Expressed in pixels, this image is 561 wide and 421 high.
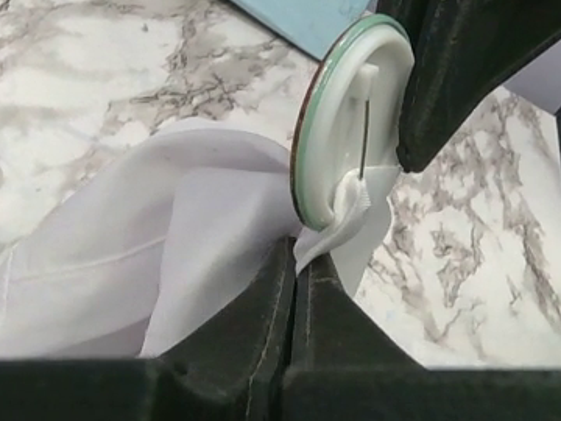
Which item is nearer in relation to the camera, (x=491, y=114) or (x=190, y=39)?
(x=190, y=39)

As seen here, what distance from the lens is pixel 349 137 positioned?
114mm

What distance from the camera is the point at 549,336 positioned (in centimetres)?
42.4

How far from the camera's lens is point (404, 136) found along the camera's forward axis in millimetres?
126

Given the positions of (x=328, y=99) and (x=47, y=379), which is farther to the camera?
(x=328, y=99)

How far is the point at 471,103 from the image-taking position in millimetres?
136

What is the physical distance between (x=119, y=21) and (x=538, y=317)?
1.238 ft

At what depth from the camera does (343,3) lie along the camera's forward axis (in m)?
0.58

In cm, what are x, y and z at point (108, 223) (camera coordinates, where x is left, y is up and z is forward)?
(5.2, -0.4, 19.0)

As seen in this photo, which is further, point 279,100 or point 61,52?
point 279,100

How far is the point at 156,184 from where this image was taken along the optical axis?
0.602 feet

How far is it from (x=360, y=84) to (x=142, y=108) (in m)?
0.32

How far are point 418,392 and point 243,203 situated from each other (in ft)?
0.41

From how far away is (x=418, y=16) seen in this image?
124mm

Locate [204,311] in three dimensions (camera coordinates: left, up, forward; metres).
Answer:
(0.018, -0.024, 0.147)

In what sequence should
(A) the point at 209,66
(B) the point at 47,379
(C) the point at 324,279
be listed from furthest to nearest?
(A) the point at 209,66
(C) the point at 324,279
(B) the point at 47,379

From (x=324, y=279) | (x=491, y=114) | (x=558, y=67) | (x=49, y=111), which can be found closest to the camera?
(x=324, y=279)

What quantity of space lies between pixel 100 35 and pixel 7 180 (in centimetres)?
15.0

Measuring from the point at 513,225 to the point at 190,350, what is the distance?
1.491 feet

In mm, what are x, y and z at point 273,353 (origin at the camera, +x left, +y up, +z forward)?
(1, -19, 83)

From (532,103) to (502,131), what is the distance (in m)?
0.10

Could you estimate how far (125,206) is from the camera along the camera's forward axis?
0.19m

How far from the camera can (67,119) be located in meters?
0.38
